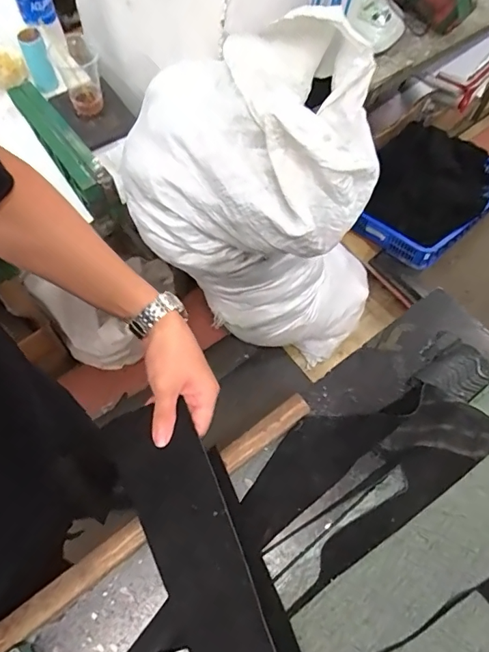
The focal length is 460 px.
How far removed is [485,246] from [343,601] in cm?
192.4

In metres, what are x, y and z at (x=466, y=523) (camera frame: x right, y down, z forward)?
(0.247, 0.220, 0.512)

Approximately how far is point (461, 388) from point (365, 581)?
261mm

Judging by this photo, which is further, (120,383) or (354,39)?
(120,383)

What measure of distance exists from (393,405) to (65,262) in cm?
42.0

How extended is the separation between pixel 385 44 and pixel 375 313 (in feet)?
2.93

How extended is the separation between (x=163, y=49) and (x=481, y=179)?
130.1cm

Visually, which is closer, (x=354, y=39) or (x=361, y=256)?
(x=354, y=39)

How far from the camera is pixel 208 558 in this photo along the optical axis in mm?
447

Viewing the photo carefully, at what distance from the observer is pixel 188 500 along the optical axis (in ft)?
1.52

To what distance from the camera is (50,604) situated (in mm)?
455

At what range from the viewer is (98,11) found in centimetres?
124.0

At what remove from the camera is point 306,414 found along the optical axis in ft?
1.86

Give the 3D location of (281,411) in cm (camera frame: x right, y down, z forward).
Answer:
(4.4, 10.4, 56.2)

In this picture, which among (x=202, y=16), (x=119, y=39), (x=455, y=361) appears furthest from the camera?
(x=119, y=39)

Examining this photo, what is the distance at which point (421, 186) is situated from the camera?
184.5cm

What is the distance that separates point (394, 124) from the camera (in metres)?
1.77

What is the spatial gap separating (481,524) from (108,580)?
41.2cm

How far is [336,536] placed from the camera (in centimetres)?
50.0

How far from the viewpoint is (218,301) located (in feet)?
4.35

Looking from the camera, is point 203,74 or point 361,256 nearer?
point 203,74

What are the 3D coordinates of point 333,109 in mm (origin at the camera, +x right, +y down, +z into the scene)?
(148, -360, 776)

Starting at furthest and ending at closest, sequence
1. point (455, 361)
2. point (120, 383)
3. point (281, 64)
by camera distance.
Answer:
1. point (120, 383)
2. point (281, 64)
3. point (455, 361)
